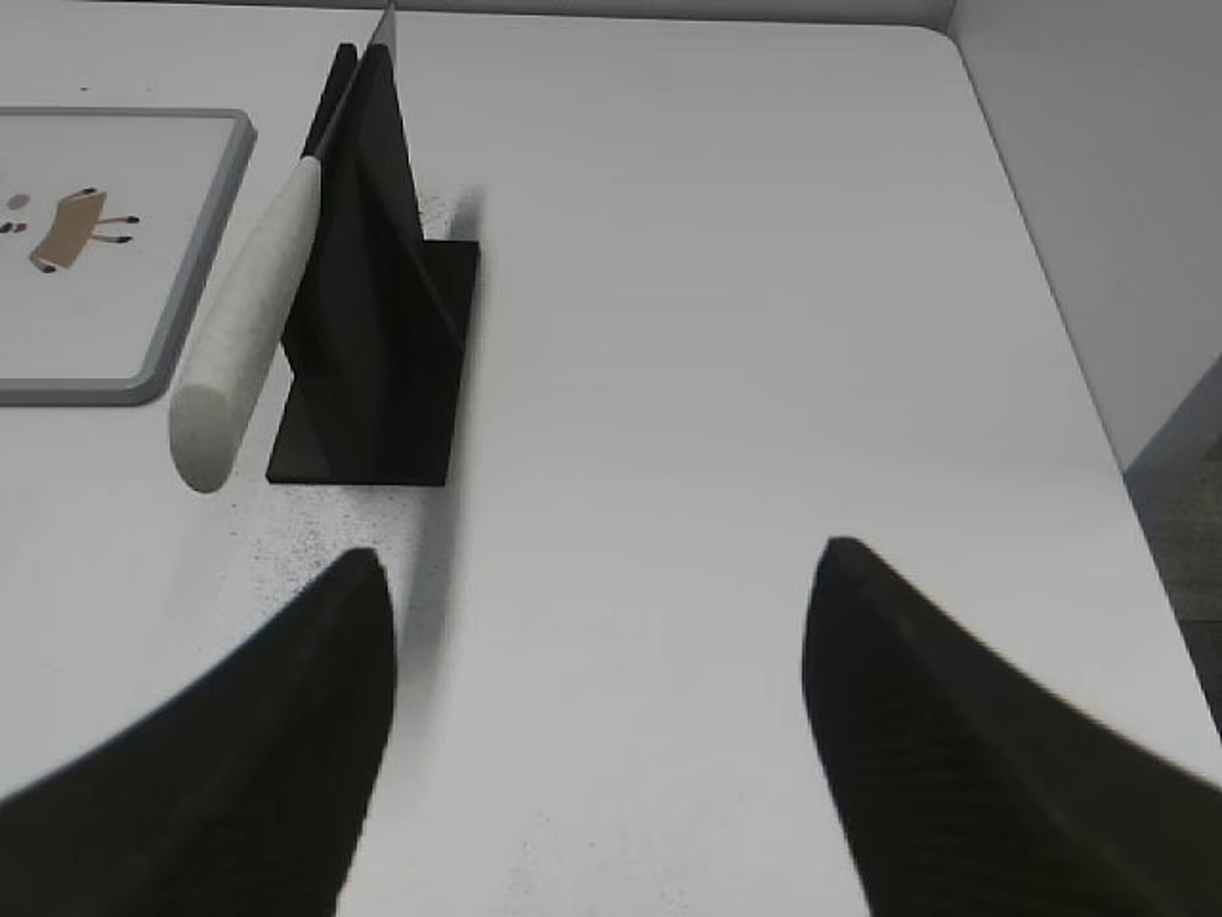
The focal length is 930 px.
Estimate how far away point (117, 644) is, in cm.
36.3
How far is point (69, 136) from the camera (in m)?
0.54
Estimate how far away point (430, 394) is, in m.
0.43
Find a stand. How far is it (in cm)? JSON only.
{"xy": [382, 306], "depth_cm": 40.6}
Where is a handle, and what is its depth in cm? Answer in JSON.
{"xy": [239, 344], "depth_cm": 26.8}
